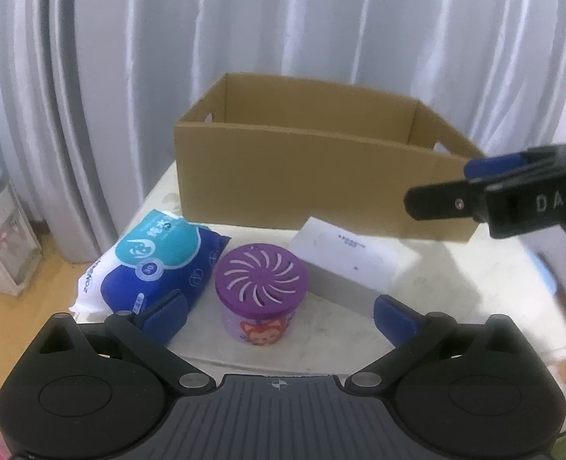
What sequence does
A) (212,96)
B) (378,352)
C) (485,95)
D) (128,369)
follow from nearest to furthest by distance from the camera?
1. (128,369)
2. (378,352)
3. (212,96)
4. (485,95)

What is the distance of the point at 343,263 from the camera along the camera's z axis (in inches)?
9.39

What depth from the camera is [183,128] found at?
0.784ft

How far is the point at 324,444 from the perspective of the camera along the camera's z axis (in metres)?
0.04

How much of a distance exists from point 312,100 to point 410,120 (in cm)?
19.6

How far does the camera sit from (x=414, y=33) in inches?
18.93

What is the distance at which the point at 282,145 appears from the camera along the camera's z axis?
0.25 meters

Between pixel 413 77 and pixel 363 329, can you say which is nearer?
pixel 363 329

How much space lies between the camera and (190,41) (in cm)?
53.6

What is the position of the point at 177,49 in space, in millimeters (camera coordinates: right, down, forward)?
(-239, -410, 537)

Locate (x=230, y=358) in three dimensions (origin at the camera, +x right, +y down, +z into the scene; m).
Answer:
(-0.041, 0.100, 0.208)

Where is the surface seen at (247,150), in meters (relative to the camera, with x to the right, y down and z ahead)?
(-0.031, -0.071, 0.252)

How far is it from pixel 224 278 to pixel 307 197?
4.85 inches

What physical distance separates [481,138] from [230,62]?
656 millimetres

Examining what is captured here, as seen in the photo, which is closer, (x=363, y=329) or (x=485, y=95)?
(x=363, y=329)

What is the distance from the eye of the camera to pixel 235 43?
522 mm

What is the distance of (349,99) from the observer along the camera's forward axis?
0.47 m

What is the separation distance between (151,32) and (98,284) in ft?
1.85

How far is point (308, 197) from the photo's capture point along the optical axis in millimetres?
282

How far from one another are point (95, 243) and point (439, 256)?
103.6 cm

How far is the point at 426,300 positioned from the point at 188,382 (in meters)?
0.28

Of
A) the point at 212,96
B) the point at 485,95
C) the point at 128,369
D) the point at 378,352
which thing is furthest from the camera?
the point at 485,95
